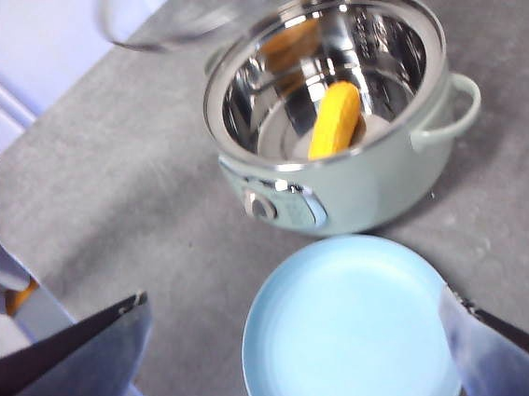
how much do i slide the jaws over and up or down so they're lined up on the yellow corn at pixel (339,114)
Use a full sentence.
The end effector points straight at the yellow corn at pixel (339,114) after shifting 4.1cm to the right and 2.1cm up.
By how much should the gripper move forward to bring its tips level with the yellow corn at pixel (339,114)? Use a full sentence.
The yellow corn at pixel (339,114) lies ahead of the gripper tips, along the gripper axis, by 31.9cm.
